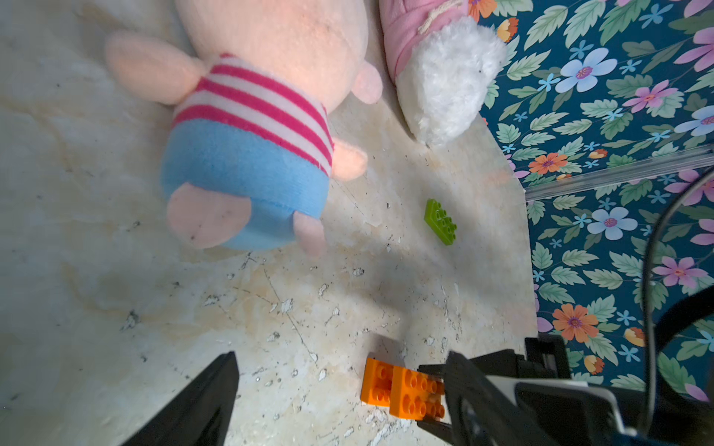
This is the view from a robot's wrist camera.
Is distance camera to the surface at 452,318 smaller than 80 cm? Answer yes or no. Yes
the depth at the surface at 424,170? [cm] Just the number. 35.3
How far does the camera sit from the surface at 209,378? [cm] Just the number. 7.8
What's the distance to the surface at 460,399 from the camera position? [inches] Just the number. 3.3
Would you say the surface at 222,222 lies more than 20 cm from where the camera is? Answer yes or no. No
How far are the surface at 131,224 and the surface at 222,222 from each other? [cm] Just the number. 6.6
